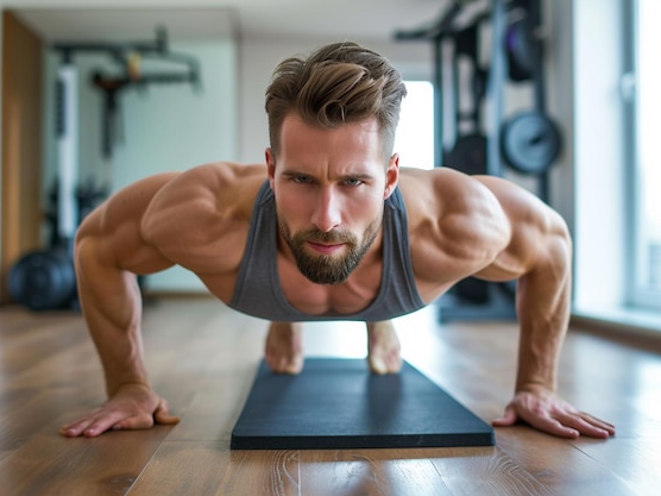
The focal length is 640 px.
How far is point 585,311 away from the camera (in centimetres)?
338

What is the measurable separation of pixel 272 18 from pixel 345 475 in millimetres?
4517

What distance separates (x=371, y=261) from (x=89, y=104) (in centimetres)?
484

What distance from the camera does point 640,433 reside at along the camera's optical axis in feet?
4.56

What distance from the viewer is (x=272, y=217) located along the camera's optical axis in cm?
132

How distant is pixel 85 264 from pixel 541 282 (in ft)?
3.37

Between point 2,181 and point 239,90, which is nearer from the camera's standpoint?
point 2,181

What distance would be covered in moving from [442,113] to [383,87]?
3.29 meters

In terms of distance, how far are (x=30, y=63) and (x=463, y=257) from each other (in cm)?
471

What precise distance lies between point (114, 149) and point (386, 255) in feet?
15.2

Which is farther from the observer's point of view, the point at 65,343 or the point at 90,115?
the point at 90,115

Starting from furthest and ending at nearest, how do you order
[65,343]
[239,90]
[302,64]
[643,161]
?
[239,90] > [643,161] > [65,343] > [302,64]

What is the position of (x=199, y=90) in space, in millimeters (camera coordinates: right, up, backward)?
(-1114, 1331, -5455)

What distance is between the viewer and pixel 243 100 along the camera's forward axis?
17.8ft

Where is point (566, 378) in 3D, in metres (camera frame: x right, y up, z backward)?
(0.75, -0.41, -2.03)

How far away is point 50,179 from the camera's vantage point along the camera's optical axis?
542cm

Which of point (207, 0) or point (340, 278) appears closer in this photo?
point (340, 278)

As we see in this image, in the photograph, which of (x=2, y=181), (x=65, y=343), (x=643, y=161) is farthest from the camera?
(x=2, y=181)

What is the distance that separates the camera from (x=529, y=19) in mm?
3639

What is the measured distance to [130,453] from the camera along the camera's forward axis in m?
1.23

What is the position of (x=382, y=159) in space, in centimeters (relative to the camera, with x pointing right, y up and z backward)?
(10, 16, -119)

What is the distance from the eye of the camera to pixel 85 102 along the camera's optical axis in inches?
217

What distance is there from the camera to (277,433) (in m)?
1.27
